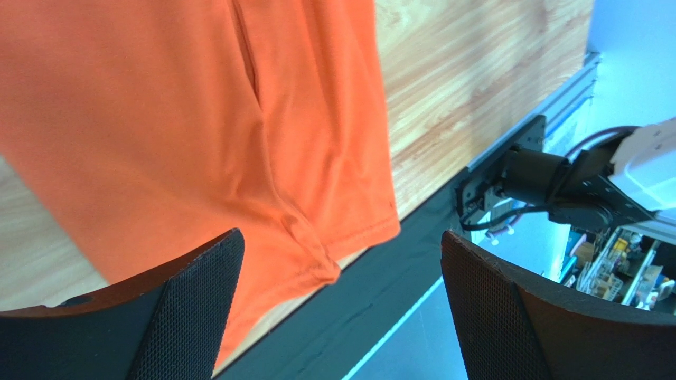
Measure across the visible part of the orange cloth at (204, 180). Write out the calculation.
True size ≈ 21.8 cm
Edge pixels: (24, 180), (391, 180)
Size in pixels = 391 − 24 = 367 px
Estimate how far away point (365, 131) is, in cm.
25.6
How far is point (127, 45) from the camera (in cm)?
14.7
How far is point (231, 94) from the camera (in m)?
0.183
